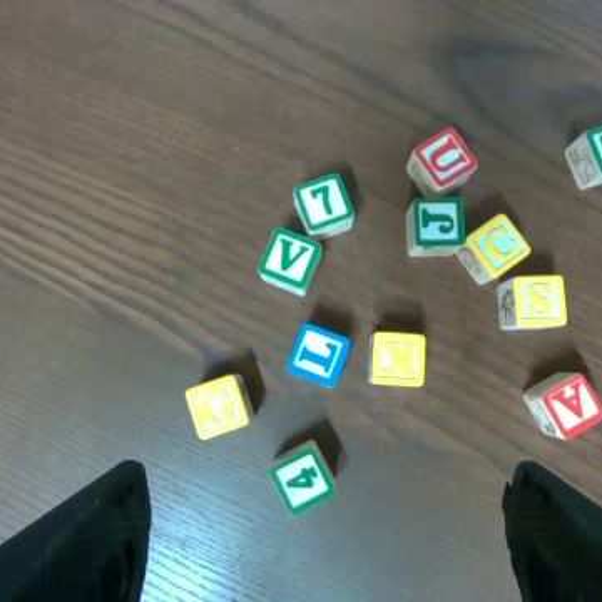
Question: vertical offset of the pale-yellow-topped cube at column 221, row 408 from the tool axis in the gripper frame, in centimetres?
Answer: down: 12.0 centimetres

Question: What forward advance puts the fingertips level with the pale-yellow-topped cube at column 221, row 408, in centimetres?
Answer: 18.1 centimetres

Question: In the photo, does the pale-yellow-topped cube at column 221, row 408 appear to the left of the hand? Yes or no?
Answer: yes

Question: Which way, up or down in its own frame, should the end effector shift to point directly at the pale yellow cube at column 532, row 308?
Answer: down

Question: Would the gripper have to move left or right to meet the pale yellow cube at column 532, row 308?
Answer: right

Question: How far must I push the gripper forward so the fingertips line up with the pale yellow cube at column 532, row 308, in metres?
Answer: 0.216 metres

